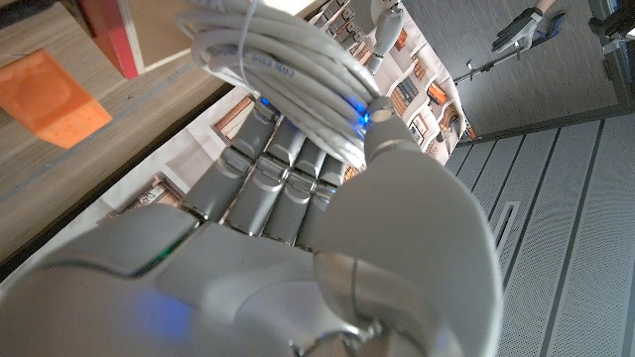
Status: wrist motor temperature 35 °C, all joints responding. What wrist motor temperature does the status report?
35 °C

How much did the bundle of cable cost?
Can't tell from the photo.

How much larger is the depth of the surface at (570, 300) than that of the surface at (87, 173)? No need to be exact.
21 in

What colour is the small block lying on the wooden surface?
The block on the wooden surface is orange.

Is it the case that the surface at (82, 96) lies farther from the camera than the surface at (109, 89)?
no

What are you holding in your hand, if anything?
I'm holding a coiled bundle of cable.

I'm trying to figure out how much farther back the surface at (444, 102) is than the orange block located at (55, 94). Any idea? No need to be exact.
34 in

